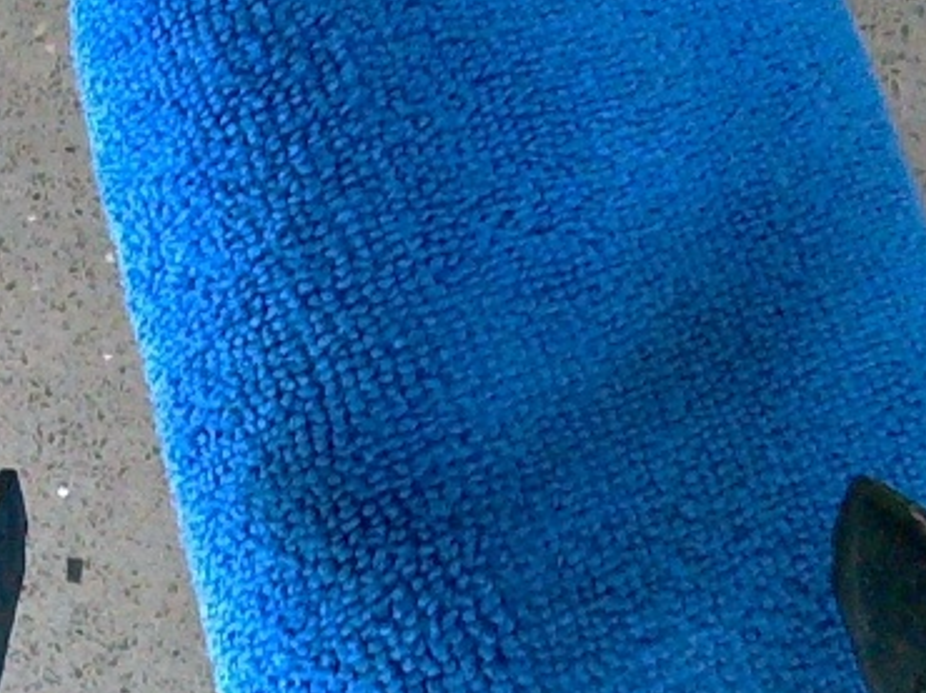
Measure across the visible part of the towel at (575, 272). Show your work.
Real size ≈ 10.7 cm
Opposite edges: (145, 373), (915, 193)
Size in the image = √((915 − 145)² + (373 − 193)²) = 791 px
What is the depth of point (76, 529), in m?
0.30
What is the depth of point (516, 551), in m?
0.11
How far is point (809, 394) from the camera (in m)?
0.12
